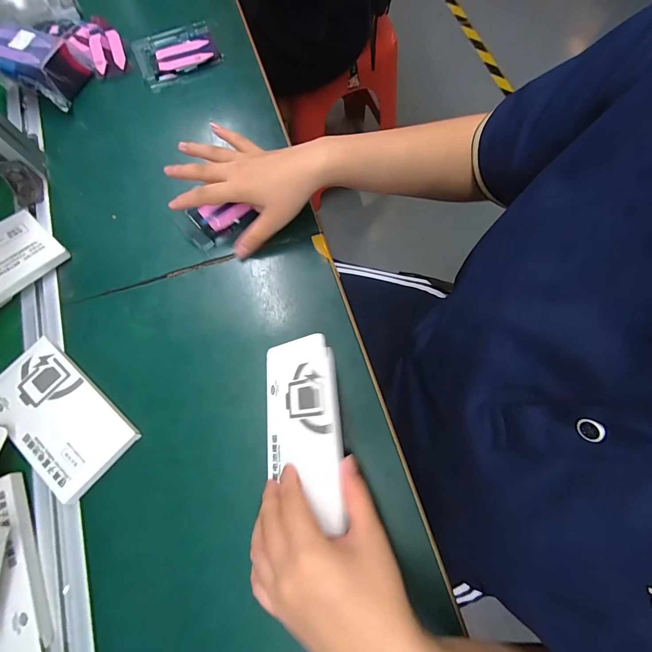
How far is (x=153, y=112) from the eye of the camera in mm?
457

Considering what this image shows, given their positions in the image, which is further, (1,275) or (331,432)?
(1,275)

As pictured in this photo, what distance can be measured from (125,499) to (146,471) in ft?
0.097

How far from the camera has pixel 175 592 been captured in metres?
0.302

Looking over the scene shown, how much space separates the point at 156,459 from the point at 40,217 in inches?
12.39

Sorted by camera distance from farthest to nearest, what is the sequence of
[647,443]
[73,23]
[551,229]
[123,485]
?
[73,23], [123,485], [551,229], [647,443]

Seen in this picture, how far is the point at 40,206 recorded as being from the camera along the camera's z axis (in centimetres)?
41.2

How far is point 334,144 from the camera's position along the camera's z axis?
1.114 ft

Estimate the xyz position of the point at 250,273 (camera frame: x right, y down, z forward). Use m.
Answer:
(-0.085, -0.058, 0.387)

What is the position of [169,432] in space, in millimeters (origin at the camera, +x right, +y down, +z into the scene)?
(-152, 103, 335)

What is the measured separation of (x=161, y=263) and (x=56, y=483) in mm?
233

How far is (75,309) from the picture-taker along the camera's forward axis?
37.5cm

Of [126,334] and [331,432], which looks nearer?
[331,432]

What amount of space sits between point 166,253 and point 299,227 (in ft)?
0.507

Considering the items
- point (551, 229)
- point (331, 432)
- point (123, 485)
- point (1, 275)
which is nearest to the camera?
point (551, 229)

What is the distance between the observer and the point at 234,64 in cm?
47.3

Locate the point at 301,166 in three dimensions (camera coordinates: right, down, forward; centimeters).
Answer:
(-2.4, -15.8, 34.3)

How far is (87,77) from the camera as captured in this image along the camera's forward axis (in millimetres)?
465

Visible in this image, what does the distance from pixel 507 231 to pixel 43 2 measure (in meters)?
0.713

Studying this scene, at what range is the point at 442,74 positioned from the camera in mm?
1562

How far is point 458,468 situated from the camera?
247 mm

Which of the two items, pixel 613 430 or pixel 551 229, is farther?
pixel 551 229

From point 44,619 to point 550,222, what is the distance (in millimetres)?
487
